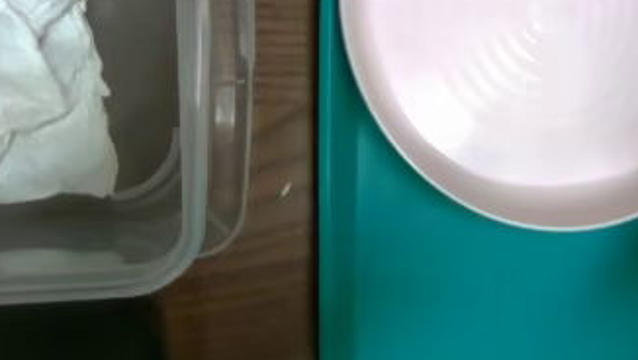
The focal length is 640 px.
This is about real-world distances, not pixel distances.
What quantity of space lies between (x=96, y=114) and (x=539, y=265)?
0.195 metres

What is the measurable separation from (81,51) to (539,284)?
0.211 metres

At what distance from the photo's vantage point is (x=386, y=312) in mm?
277

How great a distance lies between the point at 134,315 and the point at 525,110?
0.618 feet

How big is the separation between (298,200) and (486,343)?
0.107 m

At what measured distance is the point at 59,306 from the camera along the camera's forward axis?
27.3 centimetres

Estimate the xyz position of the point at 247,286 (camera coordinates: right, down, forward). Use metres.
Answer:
(-0.030, 0.046, 0.278)

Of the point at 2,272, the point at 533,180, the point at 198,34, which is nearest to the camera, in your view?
the point at 198,34

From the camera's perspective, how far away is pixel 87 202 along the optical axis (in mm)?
265

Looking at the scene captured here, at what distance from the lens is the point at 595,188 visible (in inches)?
10.72

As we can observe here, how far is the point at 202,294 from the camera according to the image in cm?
27.8

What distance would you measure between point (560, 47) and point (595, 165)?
0.177 feet

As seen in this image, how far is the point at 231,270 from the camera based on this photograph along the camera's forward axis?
27.7 centimetres

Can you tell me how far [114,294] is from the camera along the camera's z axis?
0.178m

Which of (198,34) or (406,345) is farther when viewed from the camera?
(406,345)

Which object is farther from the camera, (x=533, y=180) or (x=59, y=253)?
(x=533, y=180)

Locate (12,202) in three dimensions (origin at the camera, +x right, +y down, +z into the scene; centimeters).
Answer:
(-11.6, 1.0, 26.0)

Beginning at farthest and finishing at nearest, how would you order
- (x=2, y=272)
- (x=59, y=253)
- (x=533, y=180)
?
(x=533, y=180), (x=59, y=253), (x=2, y=272)

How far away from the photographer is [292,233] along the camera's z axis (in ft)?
0.909

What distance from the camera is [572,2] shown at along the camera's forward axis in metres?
0.271

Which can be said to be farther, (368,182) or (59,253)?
(368,182)

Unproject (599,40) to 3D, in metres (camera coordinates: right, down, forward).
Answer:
(0.123, -0.061, 0.272)
